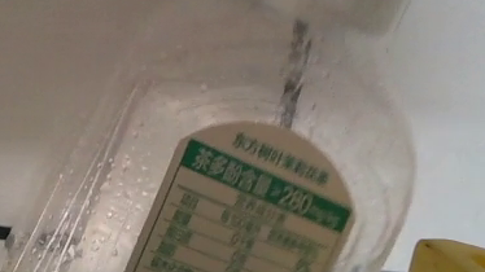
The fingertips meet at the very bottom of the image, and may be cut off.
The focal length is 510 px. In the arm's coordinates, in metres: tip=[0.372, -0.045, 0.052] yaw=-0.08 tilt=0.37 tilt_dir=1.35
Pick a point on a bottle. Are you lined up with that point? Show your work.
Bottle: pixel (209, 238)
Spot straight below the gripper: (184, 263)
Offset right in the picture ≈ 0.003 m
Offset up in the picture ≈ 0.012 m
Picture right, in the arm's axes = (cos(yaw), sin(yaw)) = (cos(-0.08), sin(-0.08)) = (0.997, -0.080)
Picture up, in the arm's axes = (-sin(yaw), cos(yaw)) = (0.080, 0.997)
Move = offset right × picture right + offset up × picture up = 0.003 × (0.997, -0.080) + 0.012 × (0.080, 0.997) = (0.004, 0.012) m
New position = tip + move = (0.372, -0.045) + (0.004, 0.012) = (0.376, -0.033) m
Distance to move = √(0.004² + 0.012²) = 0.013 m
Lined up (within 0.02 m)? 0.013 < 0.02, so yes
